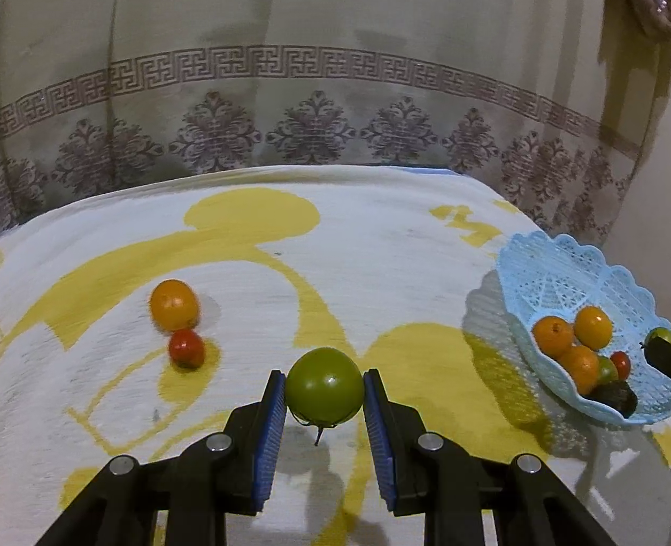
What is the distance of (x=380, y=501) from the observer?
0.490 feet

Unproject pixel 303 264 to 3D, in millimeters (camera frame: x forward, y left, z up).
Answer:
(296, 28, 8)

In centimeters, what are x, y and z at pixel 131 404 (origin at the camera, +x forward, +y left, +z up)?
(17.2, 13.2, -8.4)

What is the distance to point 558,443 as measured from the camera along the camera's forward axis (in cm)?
17.1

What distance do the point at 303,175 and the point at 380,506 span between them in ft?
1.265

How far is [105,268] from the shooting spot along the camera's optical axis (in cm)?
25.5

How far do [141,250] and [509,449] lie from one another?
13.89 inches

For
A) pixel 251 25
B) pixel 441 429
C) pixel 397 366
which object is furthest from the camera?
pixel 251 25

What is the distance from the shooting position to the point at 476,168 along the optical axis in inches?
24.19

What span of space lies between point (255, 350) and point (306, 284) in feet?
0.253

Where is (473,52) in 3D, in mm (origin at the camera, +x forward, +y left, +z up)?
(447, -244, 390)

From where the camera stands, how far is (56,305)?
21.1 centimetres

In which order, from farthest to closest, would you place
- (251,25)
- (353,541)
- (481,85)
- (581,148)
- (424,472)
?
(581,148) > (481,85) > (251,25) > (353,541) > (424,472)

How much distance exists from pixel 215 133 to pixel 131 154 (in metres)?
0.129

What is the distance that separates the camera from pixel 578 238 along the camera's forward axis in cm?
86.1

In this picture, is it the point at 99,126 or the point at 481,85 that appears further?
the point at 481,85

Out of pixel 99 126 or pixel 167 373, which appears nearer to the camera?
pixel 167 373

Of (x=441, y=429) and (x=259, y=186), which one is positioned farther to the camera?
(x=259, y=186)

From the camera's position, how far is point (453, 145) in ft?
1.852

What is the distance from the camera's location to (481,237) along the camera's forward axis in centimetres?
34.8

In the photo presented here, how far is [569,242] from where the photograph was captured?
28.3 cm

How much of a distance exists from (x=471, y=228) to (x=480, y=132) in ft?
1.091

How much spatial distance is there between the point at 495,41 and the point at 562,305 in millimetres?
486
